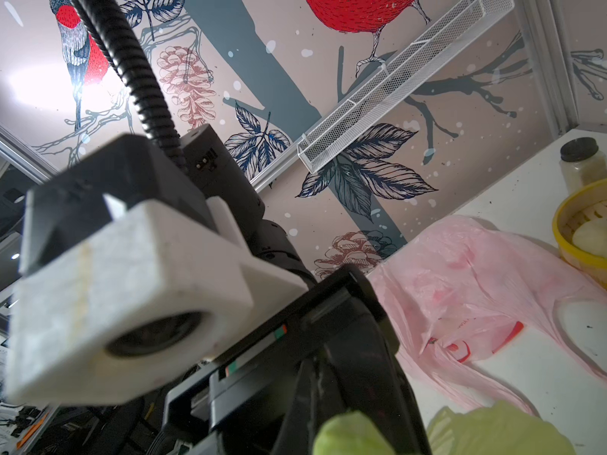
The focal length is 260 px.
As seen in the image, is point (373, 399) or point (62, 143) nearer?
point (373, 399)

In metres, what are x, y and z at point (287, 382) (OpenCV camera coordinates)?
(-0.006, 0.057, 0.102)

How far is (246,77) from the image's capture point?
1.827 ft

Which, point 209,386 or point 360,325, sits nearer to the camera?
point 360,325

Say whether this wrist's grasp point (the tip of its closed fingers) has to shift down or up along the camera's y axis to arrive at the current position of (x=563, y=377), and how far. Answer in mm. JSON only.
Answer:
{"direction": "down", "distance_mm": 132}

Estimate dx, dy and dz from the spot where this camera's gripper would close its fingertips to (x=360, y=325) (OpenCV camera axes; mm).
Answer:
(18, -14, 4)

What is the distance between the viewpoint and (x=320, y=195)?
0.679 m

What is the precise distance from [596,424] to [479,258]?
0.847 ft

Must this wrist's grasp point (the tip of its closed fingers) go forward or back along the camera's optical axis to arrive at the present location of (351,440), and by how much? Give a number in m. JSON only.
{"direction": "back", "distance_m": 0.036}

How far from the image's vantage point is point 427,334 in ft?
1.451

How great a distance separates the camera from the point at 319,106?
587 mm

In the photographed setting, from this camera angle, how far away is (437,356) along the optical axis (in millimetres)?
413

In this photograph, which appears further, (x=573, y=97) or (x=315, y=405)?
(x=573, y=97)

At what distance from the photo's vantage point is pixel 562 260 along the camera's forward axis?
0.394 m

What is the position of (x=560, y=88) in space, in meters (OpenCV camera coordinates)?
(0.587, -0.297, 0.558)

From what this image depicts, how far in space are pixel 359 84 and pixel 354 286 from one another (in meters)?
0.564

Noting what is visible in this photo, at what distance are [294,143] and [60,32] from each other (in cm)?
49.0

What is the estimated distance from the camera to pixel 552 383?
323 mm

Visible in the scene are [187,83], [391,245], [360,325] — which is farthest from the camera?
[391,245]

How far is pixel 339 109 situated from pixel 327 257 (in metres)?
0.387

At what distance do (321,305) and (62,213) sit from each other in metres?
0.095

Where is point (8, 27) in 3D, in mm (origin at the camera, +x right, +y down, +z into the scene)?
(-560, -354, 504)

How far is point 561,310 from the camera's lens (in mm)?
365

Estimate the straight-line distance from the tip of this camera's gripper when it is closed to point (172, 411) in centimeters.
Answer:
6.8

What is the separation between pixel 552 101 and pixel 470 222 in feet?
1.164

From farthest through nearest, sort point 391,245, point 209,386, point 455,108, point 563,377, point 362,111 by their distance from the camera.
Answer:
1. point 391,245
2. point 455,108
3. point 362,111
4. point 563,377
5. point 209,386

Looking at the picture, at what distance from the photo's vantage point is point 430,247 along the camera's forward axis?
583 mm
